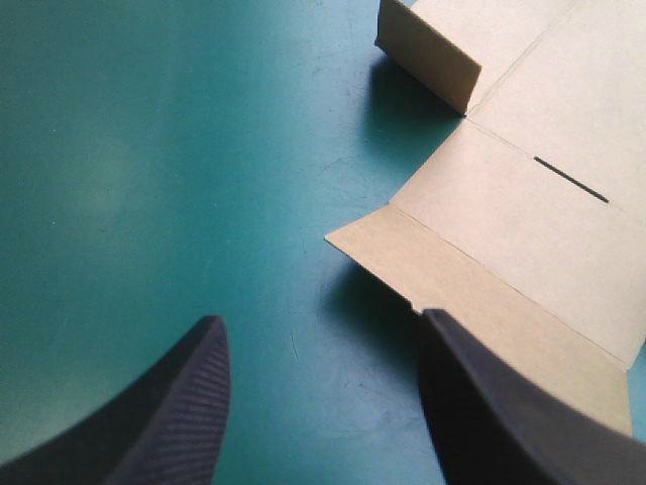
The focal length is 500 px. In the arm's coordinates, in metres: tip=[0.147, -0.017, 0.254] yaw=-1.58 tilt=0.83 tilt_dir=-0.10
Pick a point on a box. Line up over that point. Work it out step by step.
Box: pixel (535, 222)
Where the gripper would land: (293, 420)
Offset right in the picture ≈ 0.170 m
Offset up in the picture ≈ 0.126 m
Picture right, in the arm's axes = (cos(yaw), sin(yaw)) = (cos(-1.58), sin(-1.58)) = (-0.009, -1.000)
Picture up, in the arm's axes = (-sin(yaw), cos(yaw)) = (1.000, -0.009)
Move = offset right * picture right + offset up * picture up = 0.170 * (-0.009, -1.000) + 0.126 * (1.000, -0.009) = (0.124, -0.171) m
Goal = tip + move = (0.147, -0.017) + (0.124, -0.171) = (0.271, -0.188) m
Distance to move = sqrt(0.124^2 + (-0.171)^2) = 0.211 m
Lined up before the move (within 0.02 m)? 0.211 >= 0.02, so no
